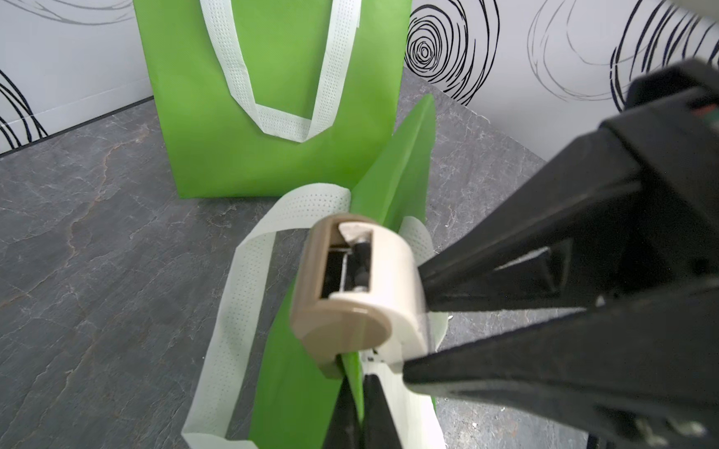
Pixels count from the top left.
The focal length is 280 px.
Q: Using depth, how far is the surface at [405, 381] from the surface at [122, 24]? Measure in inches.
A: around 21.2 inches
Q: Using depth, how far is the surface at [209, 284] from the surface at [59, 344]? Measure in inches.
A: around 5.0 inches
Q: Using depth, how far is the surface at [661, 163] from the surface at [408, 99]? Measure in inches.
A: around 21.5 inches
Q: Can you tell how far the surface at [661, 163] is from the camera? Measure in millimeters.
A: around 66 millimeters
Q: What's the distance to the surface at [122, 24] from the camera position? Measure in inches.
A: around 15.1 inches
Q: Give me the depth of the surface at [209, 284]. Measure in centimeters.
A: around 30.1 centimeters
